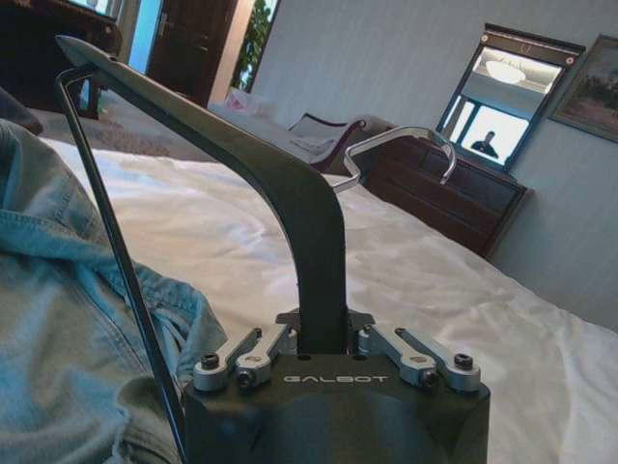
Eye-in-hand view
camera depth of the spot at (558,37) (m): 2.80
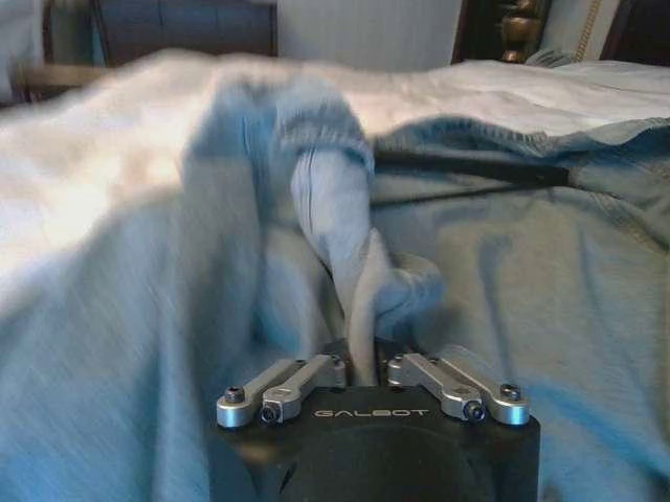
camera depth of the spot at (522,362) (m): 0.27
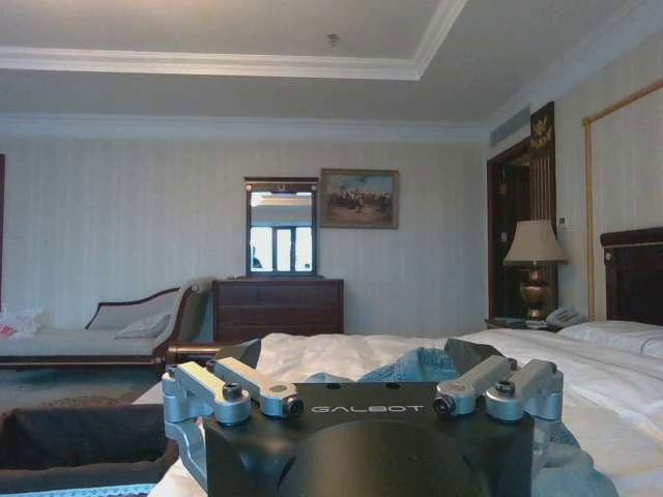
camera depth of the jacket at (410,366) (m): 0.76
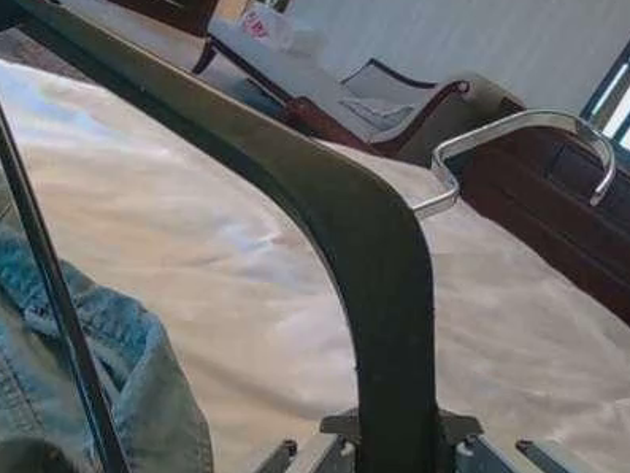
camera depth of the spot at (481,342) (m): 0.86
